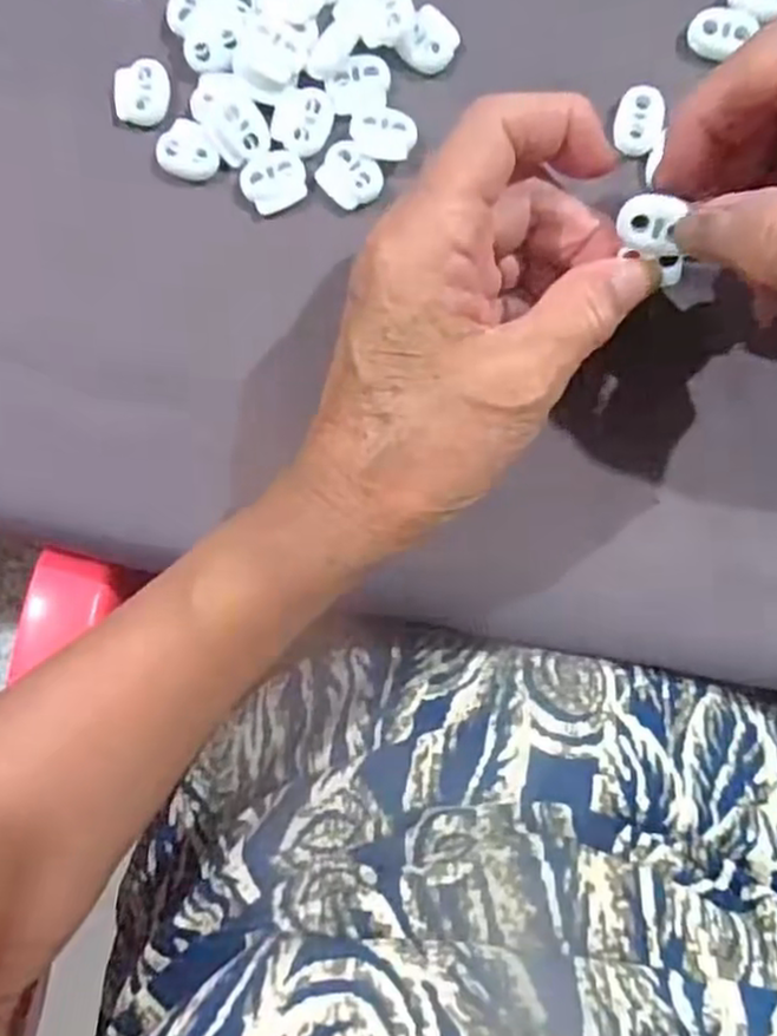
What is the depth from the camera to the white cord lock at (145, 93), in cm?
28.4
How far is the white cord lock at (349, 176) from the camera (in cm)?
27.3
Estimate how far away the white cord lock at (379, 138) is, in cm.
27.3
